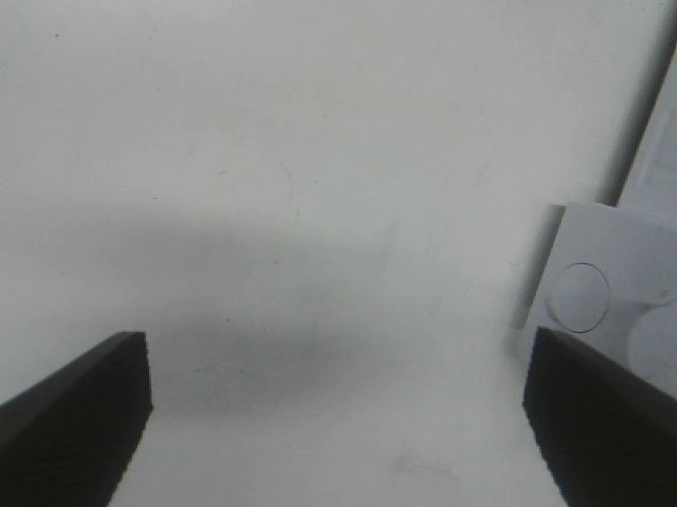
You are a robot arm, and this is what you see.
Operator: Distance from camera: which is greater, point (49, 230) or point (614, 387)? Reply in plain English.
Robot: Given point (49, 230) and point (614, 387), the farther one from the lens is point (49, 230).
Operator: dist point (280, 59) to point (91, 258)? Roughly is fine. Reply in plain English.
Robot: Between point (280, 59) and point (91, 258), the distance is 5 in.
Operator: Work out how far point (660, 290) is from point (230, 182). Roughly is fine. Reply in plain English.
Robot: Point (230, 182) lies at a distance from point (660, 290) of about 8 in.
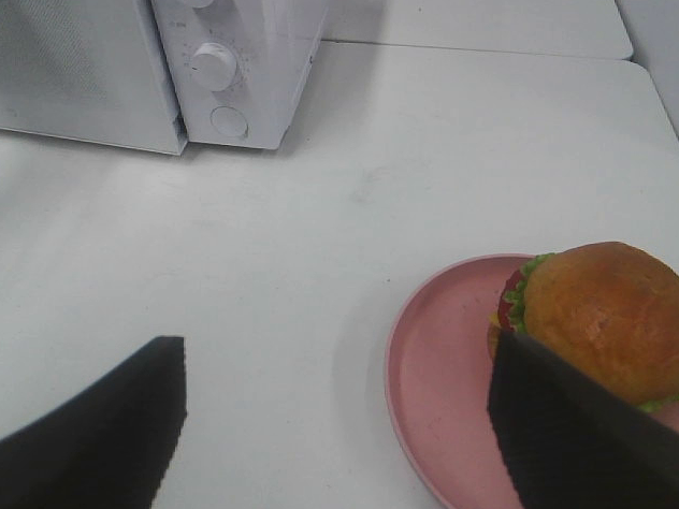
Operator: Distance from camera: which is greater, point (136, 359) or point (259, 128)? Reply in plain English.
Robot: Given point (136, 359) and point (259, 128), the farther one from the lens is point (259, 128).
Operator: dist point (136, 359) to point (487, 272)? Roughly is fine. Reply in plain English.
Robot: Between point (136, 359) and point (487, 272), the distance is 14 in.
Operator: Work out how far point (98, 60) is from point (132, 145). Roughly is fine. Reply in plain English.
Robot: Point (132, 145) lies at a distance from point (98, 60) of about 4 in.
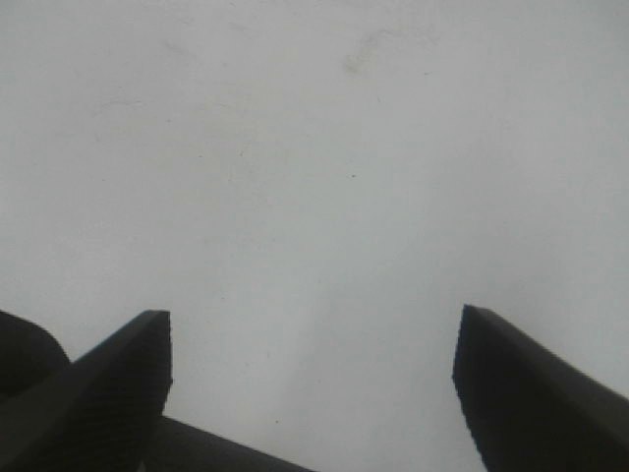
Operator: Distance from camera: which is greater, point (486, 246) or point (4, 313)? Reply in plain English.
Robot: Given point (486, 246) and point (4, 313), the farther one from the lens is point (486, 246).
Operator: dist point (54, 282) to point (271, 147)? Roughly is fine. Reply in plain English.
Robot: Between point (54, 282) and point (271, 147), the distance is 7 in.
Operator: Work out how far point (505, 145) is from point (486, 246). Roughly is fine. Reply in plain English.
Robot: Point (486, 246) lies at a distance from point (505, 145) of about 4 in.
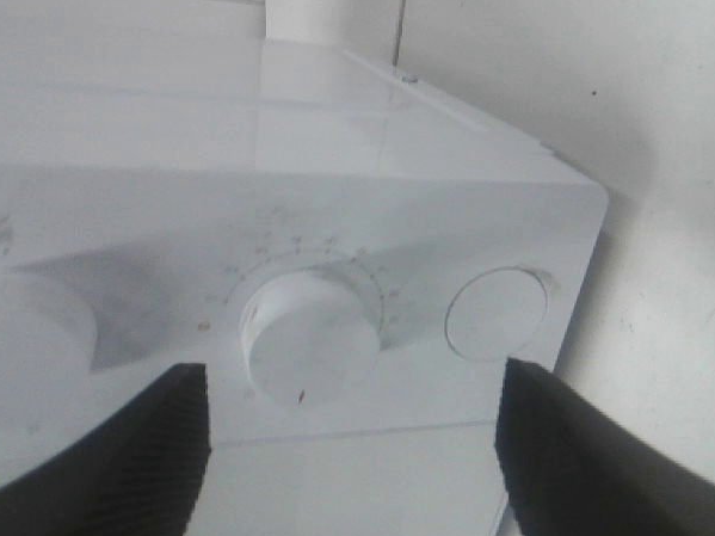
Operator: Distance from camera: which is greater, point (88, 503) or point (47, 170)? Reply in plain English.
Robot: Given point (88, 503) and point (47, 170), the farther one from the lens is point (47, 170).
Operator: dist point (88, 503) to point (316, 75)? Roughly is fine. Reply in plain English.
Robot: Between point (88, 503) and point (316, 75), the distance is 10 in.
Operator: Work out how far point (689, 287) is from point (410, 79). Roughly is fine. Reply in plain English.
Robot: Point (410, 79) lies at a distance from point (689, 287) of about 8 in.
